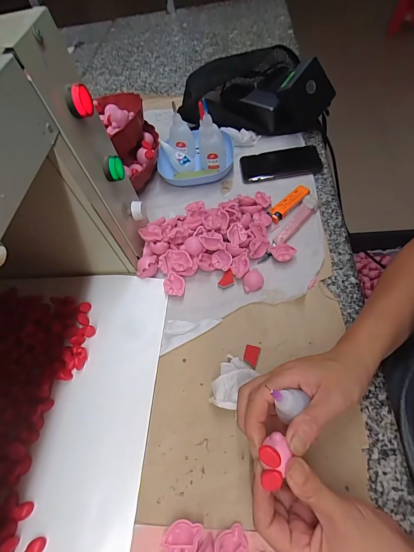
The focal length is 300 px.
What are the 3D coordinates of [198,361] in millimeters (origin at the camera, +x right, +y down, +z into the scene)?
(-10, 104, 364)

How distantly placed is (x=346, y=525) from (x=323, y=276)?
265mm

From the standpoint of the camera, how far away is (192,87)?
0.61 metres

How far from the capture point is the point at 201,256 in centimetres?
42.6

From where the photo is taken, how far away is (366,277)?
3.614ft

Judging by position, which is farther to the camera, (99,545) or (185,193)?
(185,193)

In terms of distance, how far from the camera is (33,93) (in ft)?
0.83

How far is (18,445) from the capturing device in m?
0.32

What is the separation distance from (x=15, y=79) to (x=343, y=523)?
16.15 inches

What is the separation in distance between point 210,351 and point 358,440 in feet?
0.59

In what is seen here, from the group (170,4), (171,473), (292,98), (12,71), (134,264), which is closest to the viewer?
(12,71)

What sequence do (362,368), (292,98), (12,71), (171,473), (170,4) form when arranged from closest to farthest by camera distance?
(12,71) → (362,368) → (171,473) → (292,98) → (170,4)

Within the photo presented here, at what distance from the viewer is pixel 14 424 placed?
0.34 m

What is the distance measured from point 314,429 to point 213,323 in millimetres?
181

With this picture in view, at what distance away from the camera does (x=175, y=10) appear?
1.12m

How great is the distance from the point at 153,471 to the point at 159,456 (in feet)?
0.04

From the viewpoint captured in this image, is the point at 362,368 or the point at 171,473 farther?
the point at 171,473

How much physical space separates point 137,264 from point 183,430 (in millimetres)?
228

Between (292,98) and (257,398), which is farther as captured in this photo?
(292,98)

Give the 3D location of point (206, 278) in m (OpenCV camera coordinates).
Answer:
(0.000, 0.003, 0.428)

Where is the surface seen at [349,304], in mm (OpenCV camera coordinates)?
(181, 36, 370)

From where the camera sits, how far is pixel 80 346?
374 millimetres

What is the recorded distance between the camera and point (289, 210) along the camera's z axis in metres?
0.46
